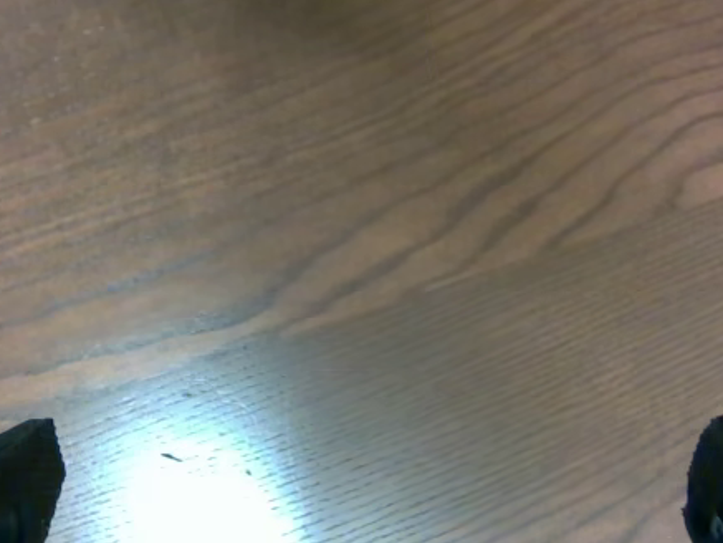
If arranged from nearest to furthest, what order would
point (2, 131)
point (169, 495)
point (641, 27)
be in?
point (2, 131) → point (169, 495) → point (641, 27)

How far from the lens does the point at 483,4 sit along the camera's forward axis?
0.888ft

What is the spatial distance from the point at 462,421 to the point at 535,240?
0.338ft

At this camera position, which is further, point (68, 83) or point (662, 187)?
point (662, 187)

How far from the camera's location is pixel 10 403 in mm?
247

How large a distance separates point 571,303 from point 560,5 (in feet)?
0.502

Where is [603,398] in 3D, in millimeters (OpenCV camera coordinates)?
(132, 70, 307)

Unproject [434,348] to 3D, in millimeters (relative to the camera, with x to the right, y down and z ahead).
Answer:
(37, 40, 285)

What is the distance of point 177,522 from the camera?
269mm

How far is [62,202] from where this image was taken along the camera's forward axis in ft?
0.794

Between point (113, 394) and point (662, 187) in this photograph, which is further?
point (662, 187)

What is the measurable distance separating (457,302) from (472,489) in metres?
0.104

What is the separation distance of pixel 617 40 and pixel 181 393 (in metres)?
0.286

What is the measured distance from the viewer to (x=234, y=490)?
0.897 feet

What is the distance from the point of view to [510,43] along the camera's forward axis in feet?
0.903

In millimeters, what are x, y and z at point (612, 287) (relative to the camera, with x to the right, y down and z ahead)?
(135, 8, 301)

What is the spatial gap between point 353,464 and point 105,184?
189mm

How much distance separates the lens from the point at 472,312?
11.31 inches

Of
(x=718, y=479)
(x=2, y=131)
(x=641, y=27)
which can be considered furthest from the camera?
(x=641, y=27)

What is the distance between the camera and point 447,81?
27.1 cm

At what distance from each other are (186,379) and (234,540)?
0.090 metres

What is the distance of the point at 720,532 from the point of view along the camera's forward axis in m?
0.085

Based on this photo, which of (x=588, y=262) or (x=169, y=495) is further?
(x=588, y=262)
